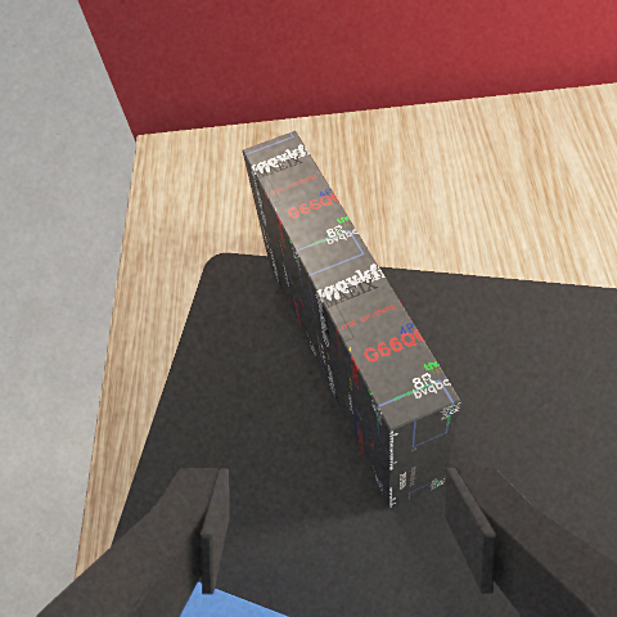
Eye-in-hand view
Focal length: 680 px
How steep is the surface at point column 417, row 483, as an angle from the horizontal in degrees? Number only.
90

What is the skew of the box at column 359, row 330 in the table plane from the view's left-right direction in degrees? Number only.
67

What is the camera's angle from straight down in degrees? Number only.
34

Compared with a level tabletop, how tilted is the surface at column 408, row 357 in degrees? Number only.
0

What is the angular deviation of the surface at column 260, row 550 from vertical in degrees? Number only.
90

